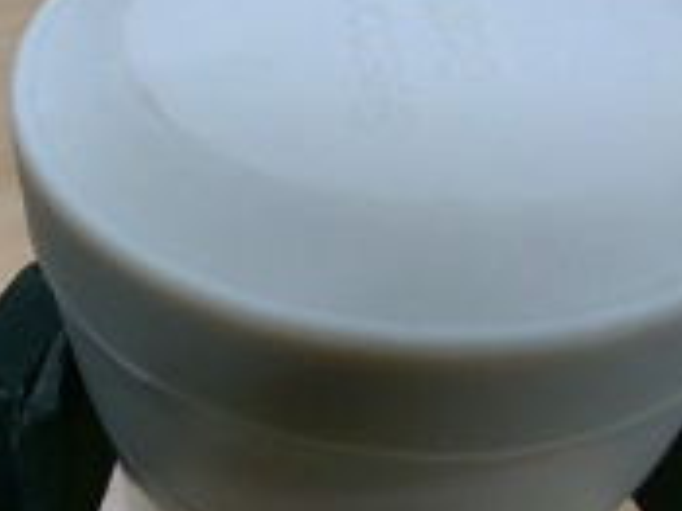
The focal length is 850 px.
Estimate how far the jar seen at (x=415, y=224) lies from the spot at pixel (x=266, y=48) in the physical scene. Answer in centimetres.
2 cm.

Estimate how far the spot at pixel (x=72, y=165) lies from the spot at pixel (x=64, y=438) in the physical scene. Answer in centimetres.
3 cm.

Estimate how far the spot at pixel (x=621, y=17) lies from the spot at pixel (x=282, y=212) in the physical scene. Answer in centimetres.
4 cm.

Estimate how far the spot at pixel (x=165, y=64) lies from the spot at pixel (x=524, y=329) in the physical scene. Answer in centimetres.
4 cm.

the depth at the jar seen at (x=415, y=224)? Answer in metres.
0.06 m.

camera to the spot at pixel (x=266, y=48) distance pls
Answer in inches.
3 in.

